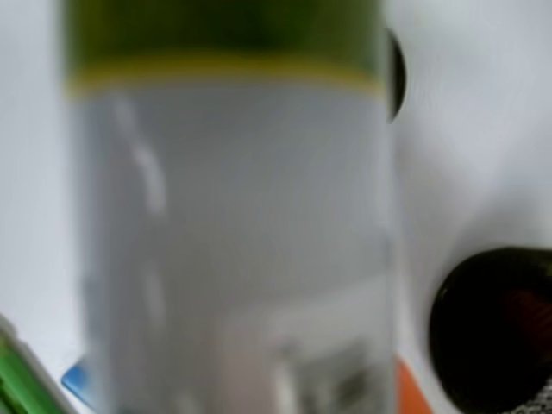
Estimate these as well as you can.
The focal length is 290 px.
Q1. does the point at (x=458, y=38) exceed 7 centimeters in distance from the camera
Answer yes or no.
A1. yes

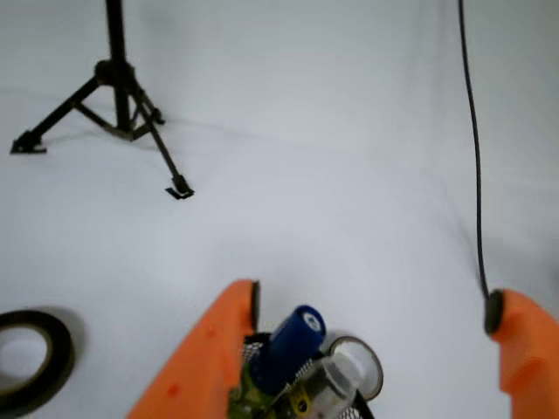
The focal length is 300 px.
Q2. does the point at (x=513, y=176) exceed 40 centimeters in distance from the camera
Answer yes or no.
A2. yes

